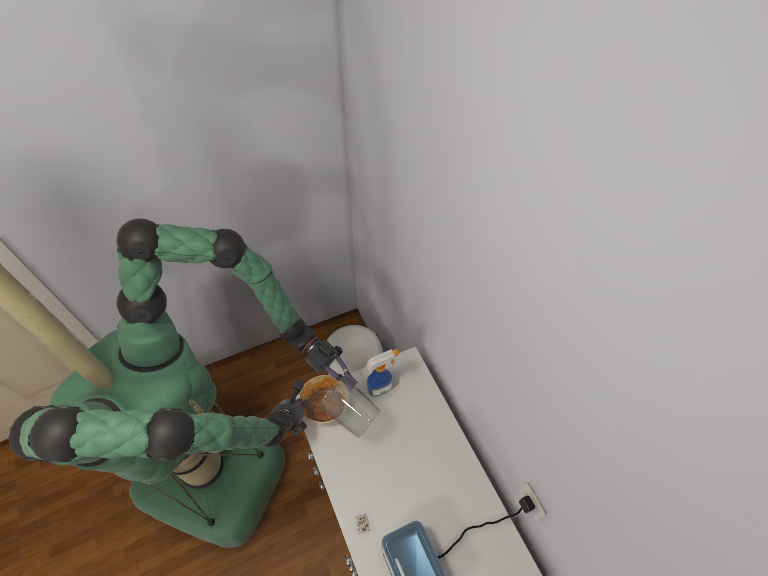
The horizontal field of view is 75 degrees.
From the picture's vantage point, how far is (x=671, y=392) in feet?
2.254

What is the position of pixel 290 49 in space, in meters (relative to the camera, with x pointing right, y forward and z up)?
(-0.263, 1.398, 0.672)

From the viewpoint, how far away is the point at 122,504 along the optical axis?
2.090 meters

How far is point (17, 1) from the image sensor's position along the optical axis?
3.478 ft

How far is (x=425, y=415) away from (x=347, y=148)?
3.139 feet

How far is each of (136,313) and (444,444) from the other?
950 millimetres

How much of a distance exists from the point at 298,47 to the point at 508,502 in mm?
1456

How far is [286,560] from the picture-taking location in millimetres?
1980

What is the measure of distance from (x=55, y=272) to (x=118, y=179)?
1.419ft

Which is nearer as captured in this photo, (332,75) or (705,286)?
(705,286)

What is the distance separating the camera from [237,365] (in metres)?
2.455

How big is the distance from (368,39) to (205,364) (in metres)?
1.774

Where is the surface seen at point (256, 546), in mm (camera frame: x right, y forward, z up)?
(-515, 2007, -1045)

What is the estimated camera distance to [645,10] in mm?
526

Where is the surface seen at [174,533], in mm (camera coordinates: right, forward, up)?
(-857, 2030, -1004)

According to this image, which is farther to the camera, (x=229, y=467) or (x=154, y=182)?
(x=229, y=467)

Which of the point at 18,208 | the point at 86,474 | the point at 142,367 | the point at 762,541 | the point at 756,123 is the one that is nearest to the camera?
the point at 756,123

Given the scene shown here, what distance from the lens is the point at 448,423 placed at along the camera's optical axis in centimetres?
156.5

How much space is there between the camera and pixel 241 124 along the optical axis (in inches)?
59.60

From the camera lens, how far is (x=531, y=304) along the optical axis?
955 millimetres

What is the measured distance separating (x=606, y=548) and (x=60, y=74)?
1.633 meters

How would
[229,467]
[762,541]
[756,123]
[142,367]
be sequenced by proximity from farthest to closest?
[229,467]
[142,367]
[762,541]
[756,123]

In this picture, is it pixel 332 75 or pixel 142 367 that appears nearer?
pixel 142 367
